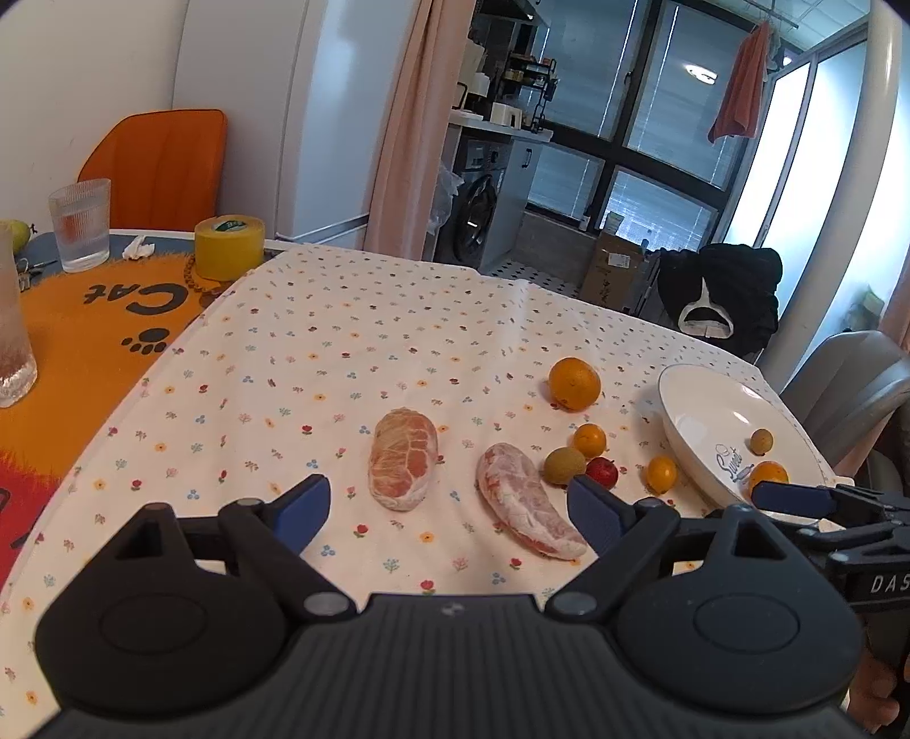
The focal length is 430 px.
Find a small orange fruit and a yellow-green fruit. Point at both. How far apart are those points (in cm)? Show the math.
Small orange fruit: at (573, 378), depth ~ 32.5 cm
Yellow-green fruit: at (563, 463), depth ~ 26.5 cm
Gap in the image plane ~ 6.0 cm
Depth gap = 32.5 - 26.5 = 6.0 cm
Total distance = sqrt(gap in the image plane**2 + depth gap**2) = sqrt(6.0**2 + 6.0**2) = 8.5 cm
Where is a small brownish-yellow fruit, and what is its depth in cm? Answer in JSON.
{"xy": [760, 442], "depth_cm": 33.7}
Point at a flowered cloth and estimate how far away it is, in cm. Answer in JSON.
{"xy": [279, 383], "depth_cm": 28.4}
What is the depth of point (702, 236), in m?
2.365
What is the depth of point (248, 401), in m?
0.245
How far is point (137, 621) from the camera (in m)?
0.044
